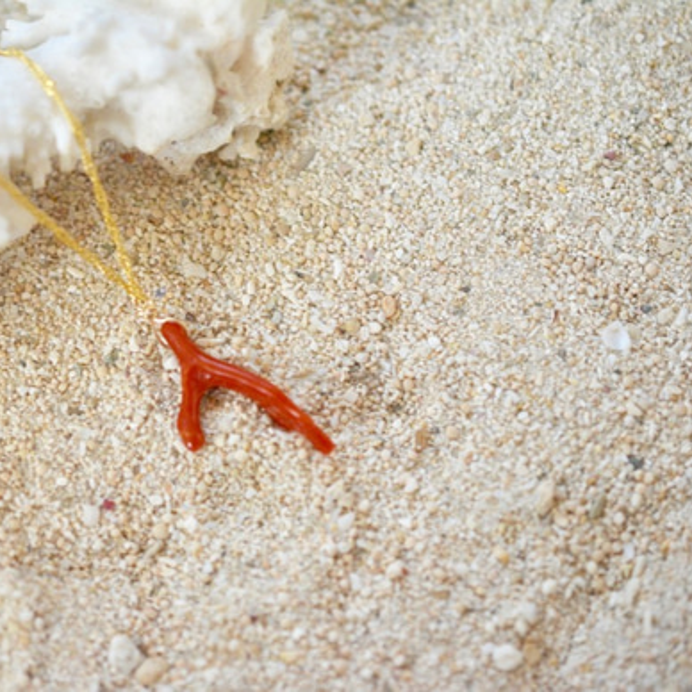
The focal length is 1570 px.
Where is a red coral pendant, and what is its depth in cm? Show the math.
Position in the image: (238, 382)
Edge pixels: (159, 330), (334, 444)
Apparent size = sqrt((334 - 159)**2 + (444 - 330)**2) = 209 px
True size ~ 2.8 cm
Distance = focal length * true size / apparent size = 1570 * 2.8 / 209 = 21.0 cm
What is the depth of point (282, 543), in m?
0.204
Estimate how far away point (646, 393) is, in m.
0.209
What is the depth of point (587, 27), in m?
0.236
